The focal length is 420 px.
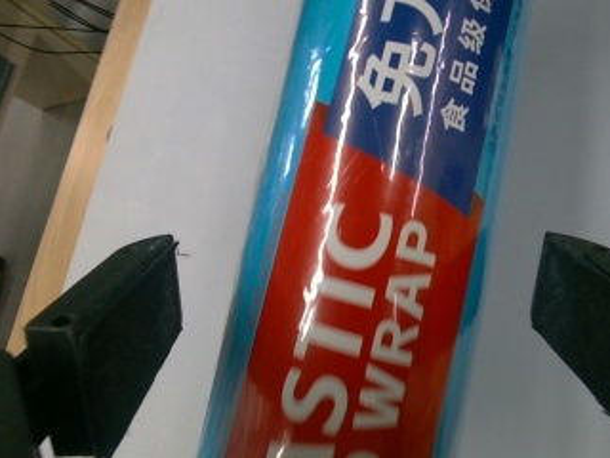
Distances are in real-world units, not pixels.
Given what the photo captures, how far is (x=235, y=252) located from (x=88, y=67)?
4.632ft

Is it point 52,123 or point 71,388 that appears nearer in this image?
point 71,388

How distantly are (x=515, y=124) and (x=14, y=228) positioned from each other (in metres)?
1.756

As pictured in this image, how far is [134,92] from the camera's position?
0.383 m

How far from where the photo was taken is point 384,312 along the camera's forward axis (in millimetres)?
93

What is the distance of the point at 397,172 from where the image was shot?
3.79 inches

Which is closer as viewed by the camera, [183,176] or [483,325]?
[483,325]

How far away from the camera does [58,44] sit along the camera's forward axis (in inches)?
49.85

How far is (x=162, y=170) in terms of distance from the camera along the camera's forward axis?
0.331m

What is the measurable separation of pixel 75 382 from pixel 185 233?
243 mm

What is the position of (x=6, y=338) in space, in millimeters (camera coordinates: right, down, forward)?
(-967, 356, 1346)

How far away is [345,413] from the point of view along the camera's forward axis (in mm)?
91

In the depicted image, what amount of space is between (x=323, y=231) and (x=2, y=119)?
4.556ft

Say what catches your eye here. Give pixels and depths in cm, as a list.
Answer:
- roll [365,237]: 9.4 cm

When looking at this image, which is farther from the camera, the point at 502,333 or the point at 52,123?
the point at 52,123

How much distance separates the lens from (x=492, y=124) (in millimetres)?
105

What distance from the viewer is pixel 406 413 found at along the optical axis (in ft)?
0.305

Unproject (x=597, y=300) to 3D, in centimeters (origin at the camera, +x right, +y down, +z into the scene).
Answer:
(5.4, 1.3, 7.5)
